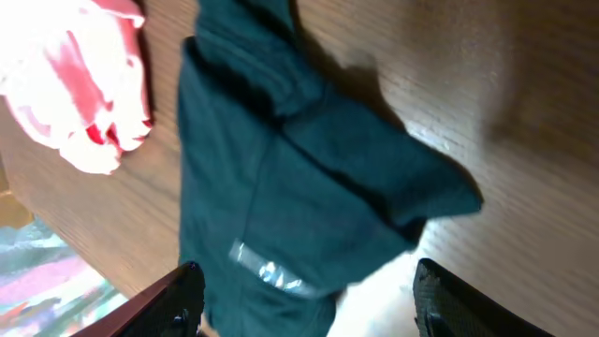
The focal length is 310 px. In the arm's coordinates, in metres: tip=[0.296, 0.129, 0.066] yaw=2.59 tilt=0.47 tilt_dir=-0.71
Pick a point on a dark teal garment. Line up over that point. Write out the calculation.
Dark teal garment: at (299, 178)
Where the gripper would land: (350, 207)
Gap right in the image ~ -0.023 m
Gap up in the image ~ 0.011 m
Image right, in the arm's axes = (cos(yaw), sin(yaw)) = (cos(2.59), sin(2.59)) = (-0.852, 0.524)
Image up, in the arm's axes = (-sin(yaw), cos(yaw)) = (-0.524, -0.852)
Move = gap right * image right + gap up * image up = -0.023 * (-0.852, 0.524) + 0.011 * (-0.524, -0.852) = (0.014, -0.021) m
Target = tip + move = (0.296, 0.129) + (0.014, -0.021) = (0.310, 0.108) m
Length of the move = sqrt(0.014**2 + (-0.021)**2) = 0.025 m
Lined up before moving (within 0.02 m)? 0.025 >= 0.02, so no
